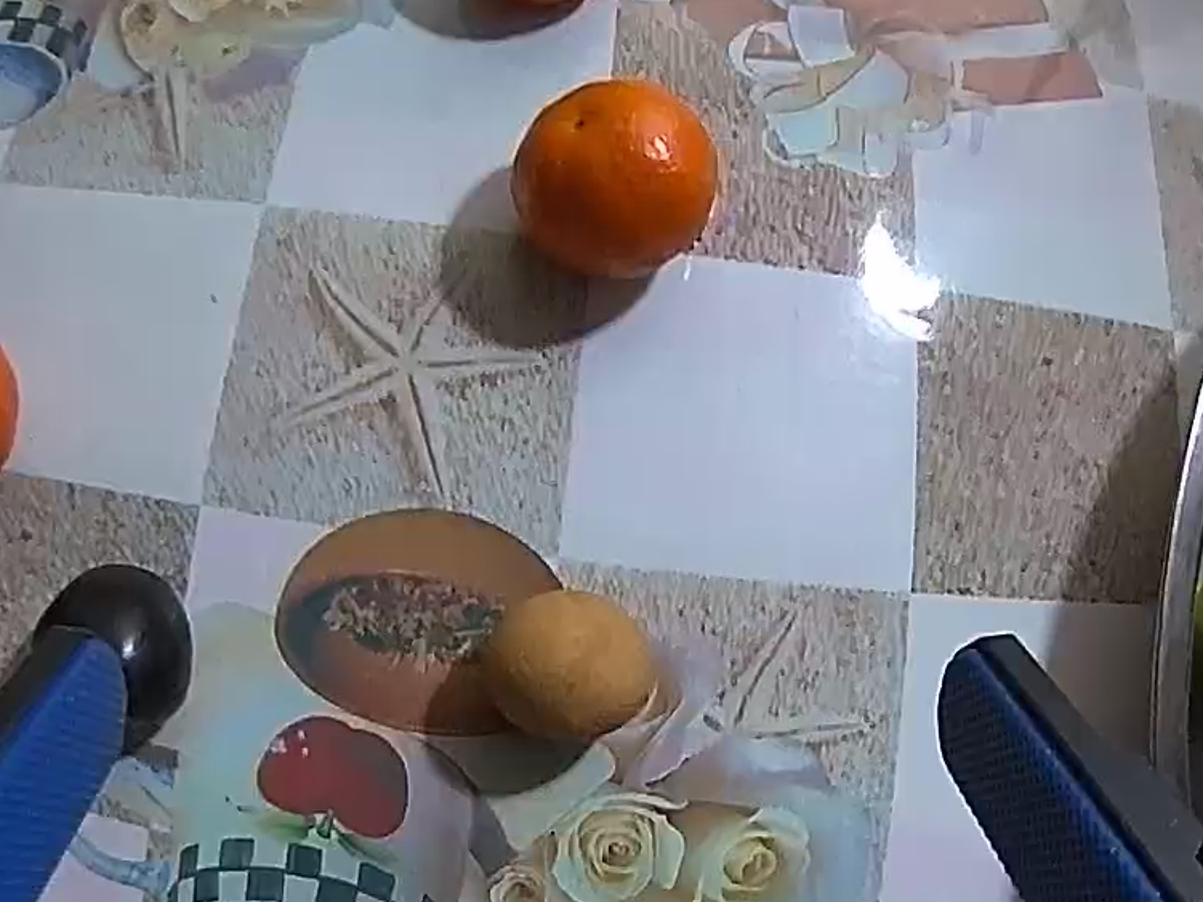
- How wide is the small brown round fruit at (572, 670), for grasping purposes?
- 25 mm
